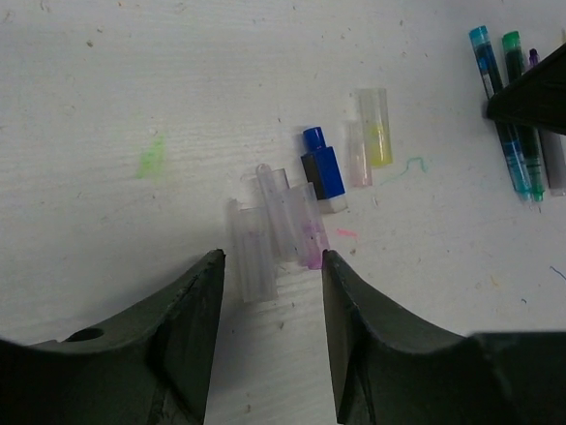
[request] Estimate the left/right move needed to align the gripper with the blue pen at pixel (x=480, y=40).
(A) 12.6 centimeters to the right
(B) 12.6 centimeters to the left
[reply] A
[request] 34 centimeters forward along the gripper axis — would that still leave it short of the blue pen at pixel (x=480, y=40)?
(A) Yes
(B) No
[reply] B
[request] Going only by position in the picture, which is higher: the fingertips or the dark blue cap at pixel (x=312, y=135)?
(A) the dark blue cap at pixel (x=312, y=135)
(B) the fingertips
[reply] A
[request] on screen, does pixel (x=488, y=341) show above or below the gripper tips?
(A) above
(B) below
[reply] B
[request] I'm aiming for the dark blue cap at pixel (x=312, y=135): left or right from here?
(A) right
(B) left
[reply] A
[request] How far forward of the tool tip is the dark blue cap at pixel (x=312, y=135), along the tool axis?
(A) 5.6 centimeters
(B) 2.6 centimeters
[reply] A
